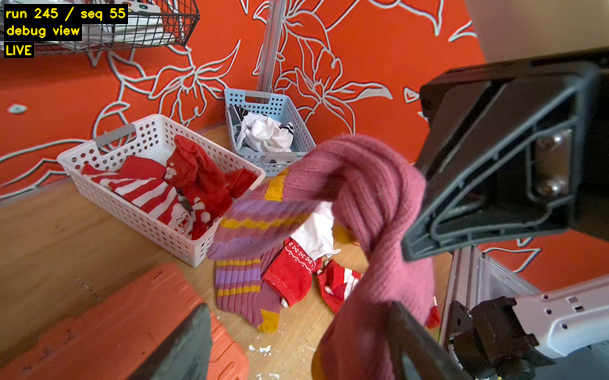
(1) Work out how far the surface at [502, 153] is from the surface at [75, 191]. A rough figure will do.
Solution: It comes to 0.62 m.
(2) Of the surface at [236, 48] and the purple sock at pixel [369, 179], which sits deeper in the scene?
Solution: It would be the surface at [236, 48].
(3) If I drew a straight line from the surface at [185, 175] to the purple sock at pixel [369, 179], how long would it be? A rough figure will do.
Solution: Close to 0.42 m.
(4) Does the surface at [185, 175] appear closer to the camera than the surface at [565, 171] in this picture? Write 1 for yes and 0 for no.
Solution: 0
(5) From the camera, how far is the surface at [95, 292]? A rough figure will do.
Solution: It's 0.35 m away.
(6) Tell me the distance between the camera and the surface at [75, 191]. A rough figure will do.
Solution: Depth: 0.44 m.
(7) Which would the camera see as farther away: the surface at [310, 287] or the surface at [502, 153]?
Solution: That's the surface at [310, 287].
